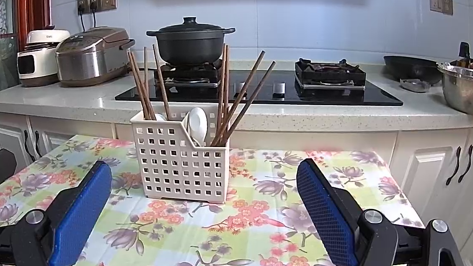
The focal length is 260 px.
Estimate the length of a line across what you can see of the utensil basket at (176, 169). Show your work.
True size ≈ 16.3 cm
Opposite edges: (179, 103), (179, 198)
Size in the image = 198 - 103 = 95 px
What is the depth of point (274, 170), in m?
0.494
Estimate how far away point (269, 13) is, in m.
1.045
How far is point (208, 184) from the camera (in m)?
0.394
